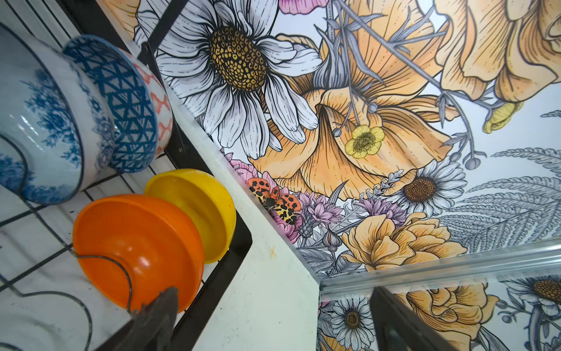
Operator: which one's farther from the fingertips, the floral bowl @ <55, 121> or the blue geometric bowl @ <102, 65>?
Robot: blue geometric bowl
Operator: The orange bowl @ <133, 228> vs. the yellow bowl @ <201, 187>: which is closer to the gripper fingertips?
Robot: yellow bowl
